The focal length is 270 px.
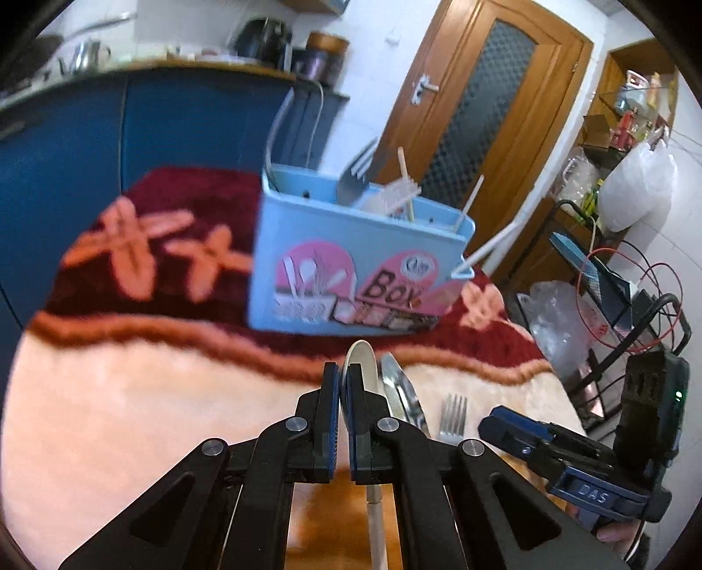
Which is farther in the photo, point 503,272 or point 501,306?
point 503,272

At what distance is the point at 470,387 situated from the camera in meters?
0.22

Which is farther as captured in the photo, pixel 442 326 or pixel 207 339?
pixel 442 326

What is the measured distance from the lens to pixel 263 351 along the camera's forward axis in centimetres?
18.6

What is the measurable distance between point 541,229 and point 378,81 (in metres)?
1.20

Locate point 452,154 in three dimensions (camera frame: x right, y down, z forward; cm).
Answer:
(56.0, -75.8, 118.8)

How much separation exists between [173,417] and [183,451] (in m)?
0.02

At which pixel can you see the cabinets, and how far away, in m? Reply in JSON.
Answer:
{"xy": [175, 122], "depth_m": 0.475}

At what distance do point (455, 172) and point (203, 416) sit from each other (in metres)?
1.50

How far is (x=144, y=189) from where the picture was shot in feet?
0.91

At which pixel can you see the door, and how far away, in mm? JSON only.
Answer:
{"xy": [483, 109], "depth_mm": 988}

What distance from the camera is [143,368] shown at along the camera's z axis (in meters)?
0.14

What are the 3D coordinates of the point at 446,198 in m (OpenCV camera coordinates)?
(0.557, -0.556, 1.346)

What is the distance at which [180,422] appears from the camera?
126 millimetres

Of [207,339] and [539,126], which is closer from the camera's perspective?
[207,339]

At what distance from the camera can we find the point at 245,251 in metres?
0.26

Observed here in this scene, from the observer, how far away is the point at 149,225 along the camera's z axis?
0.769 ft

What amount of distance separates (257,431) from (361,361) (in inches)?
3.01

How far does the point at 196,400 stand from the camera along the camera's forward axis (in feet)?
0.46
